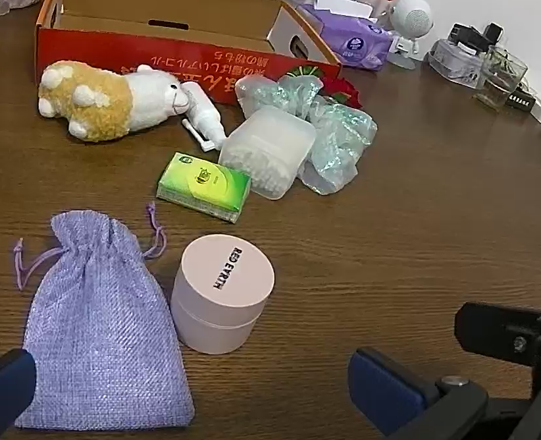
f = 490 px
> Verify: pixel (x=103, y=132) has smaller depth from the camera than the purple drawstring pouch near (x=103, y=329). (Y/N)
N.
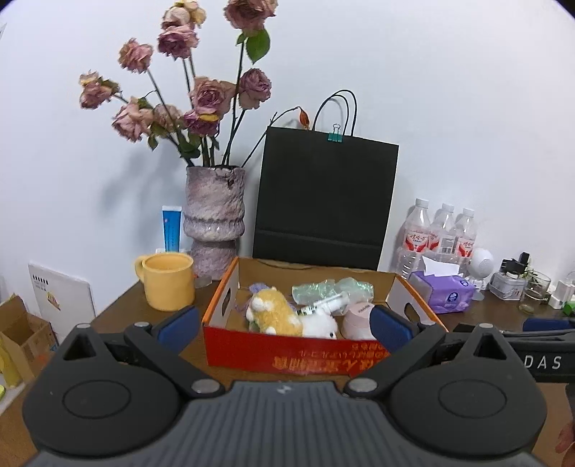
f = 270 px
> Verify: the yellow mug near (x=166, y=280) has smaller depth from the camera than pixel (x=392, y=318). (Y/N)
N.
